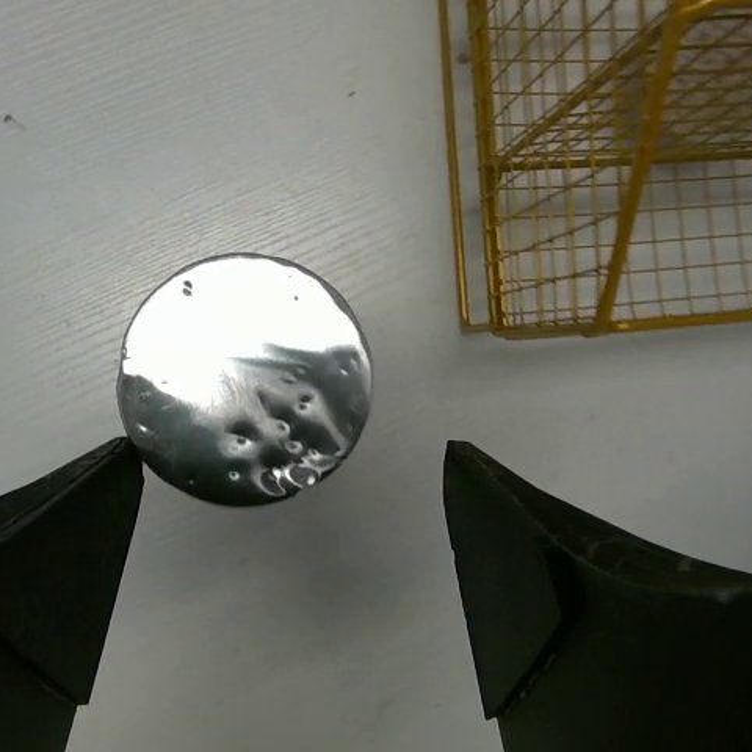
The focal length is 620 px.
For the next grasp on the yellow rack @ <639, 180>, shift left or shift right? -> Right, no doubt.
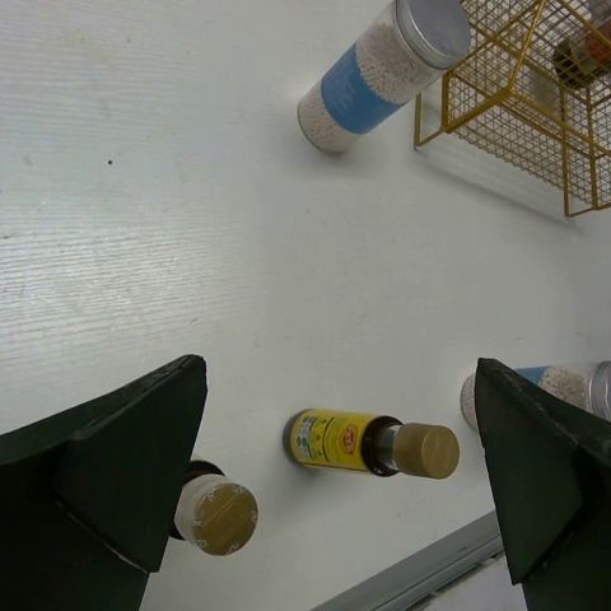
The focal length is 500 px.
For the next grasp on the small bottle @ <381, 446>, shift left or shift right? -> Right, no doubt.
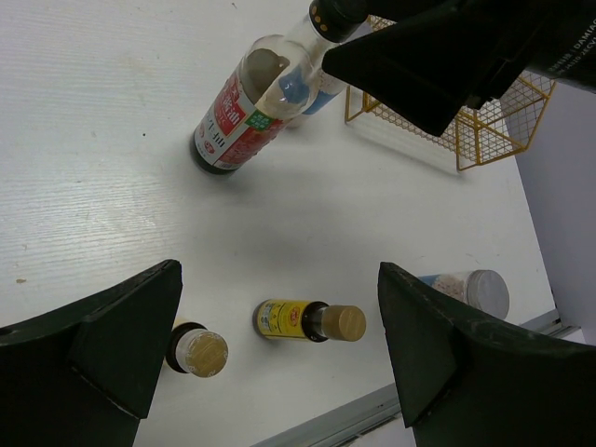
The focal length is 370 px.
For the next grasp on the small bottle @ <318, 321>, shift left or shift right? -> Right, no doubt.
